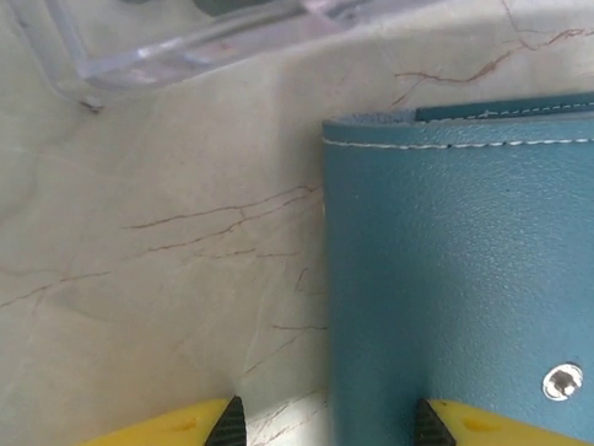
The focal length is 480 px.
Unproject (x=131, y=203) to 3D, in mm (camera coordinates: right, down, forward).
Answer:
(-25, -3, 76)

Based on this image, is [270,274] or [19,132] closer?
[19,132]

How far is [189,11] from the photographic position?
7.2 centimetres

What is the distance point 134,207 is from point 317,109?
34 millimetres

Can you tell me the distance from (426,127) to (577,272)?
41mm

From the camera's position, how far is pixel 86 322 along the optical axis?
0.077 meters

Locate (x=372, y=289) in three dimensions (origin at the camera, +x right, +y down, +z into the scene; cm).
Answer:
(1.3, 1.1, 8.0)

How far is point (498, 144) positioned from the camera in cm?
7.5

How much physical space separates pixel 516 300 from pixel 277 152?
50 millimetres

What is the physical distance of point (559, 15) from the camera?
4.03 inches

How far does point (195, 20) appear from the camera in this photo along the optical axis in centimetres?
7.3

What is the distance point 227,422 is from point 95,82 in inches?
2.20

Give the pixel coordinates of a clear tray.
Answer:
[188, 32]

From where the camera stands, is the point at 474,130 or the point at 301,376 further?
the point at 301,376

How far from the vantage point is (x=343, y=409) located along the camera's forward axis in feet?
0.293

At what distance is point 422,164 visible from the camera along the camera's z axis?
0.242 ft

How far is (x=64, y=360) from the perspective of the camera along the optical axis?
7.7cm
